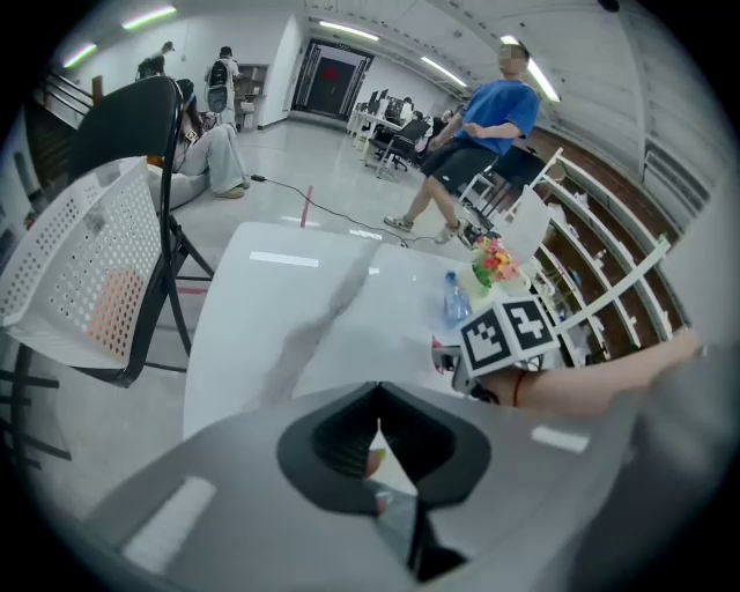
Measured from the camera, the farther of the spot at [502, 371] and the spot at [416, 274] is the spot at [416, 274].
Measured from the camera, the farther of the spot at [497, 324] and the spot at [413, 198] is the spot at [413, 198].
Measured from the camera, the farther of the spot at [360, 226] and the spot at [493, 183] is the spot at [493, 183].
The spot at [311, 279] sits 34.5 cm from the camera.
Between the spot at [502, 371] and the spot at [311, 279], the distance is 35.0 cm.
